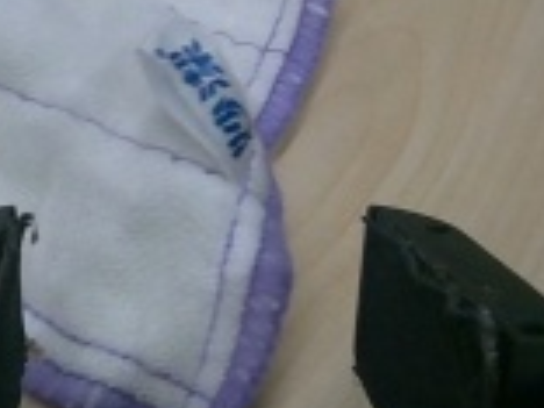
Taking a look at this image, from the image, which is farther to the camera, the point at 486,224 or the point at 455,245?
the point at 486,224

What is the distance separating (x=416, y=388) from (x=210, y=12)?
0.341 feet

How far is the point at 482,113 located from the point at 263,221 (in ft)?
0.20

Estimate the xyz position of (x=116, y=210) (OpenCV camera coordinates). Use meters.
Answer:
(-0.028, 0.001, 0.136)

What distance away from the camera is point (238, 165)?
0.475 feet

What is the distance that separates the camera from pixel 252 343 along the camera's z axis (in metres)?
0.13

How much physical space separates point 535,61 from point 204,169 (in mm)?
86

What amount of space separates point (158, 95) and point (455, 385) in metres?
0.09

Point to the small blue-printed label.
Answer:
(204, 99)

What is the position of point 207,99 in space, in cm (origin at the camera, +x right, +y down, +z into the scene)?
(-1.3, -2.0, 14.4)

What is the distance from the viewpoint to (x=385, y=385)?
9.7cm

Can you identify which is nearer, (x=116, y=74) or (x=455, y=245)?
(x=455, y=245)

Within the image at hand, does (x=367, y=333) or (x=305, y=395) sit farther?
(x=305, y=395)

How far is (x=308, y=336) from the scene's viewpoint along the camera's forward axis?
0.14 m

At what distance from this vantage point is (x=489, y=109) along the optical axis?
174 millimetres

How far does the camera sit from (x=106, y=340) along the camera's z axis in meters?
0.12

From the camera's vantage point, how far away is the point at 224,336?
130mm

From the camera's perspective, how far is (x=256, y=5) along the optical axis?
0.17 metres
